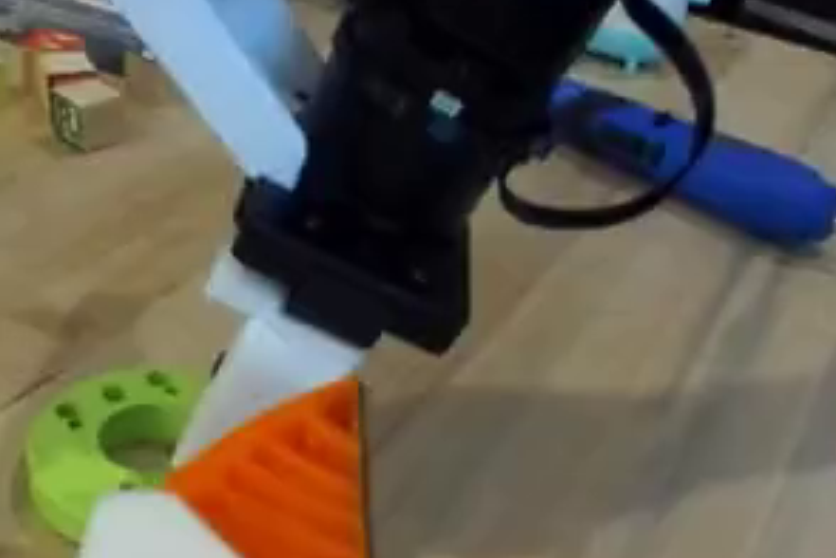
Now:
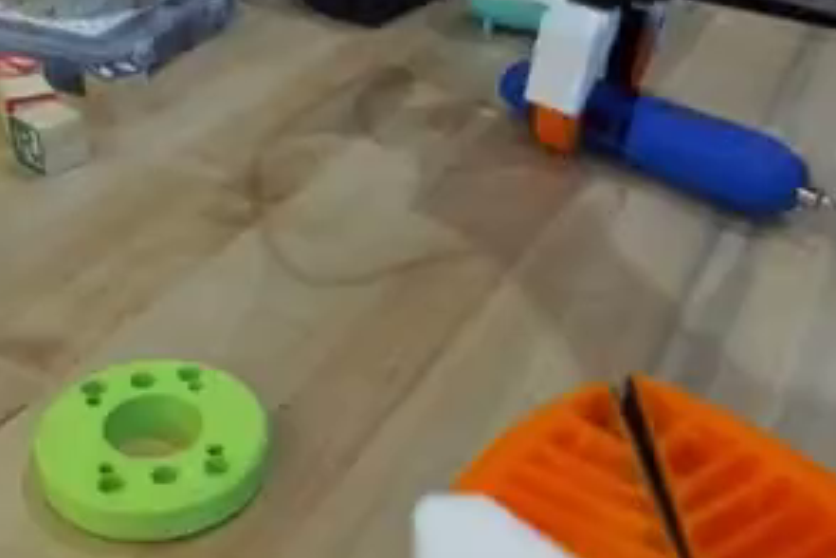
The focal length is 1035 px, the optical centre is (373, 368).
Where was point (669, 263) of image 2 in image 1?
[697, 285]
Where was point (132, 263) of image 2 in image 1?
[163, 245]
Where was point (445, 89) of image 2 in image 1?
hidden
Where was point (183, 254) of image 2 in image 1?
[214, 240]
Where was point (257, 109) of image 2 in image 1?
hidden
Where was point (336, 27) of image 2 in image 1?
hidden
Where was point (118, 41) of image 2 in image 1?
hidden
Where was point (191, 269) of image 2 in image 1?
hidden
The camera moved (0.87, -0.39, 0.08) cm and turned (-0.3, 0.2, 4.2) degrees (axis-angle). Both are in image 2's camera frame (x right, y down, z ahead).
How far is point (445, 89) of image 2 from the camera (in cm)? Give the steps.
Same point in image 1: hidden, so can't triangulate
Depth ~ 72.3 cm
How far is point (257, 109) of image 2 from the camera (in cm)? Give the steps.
Same point in image 1: hidden, so can't triangulate
Depth ~ 67.9 cm
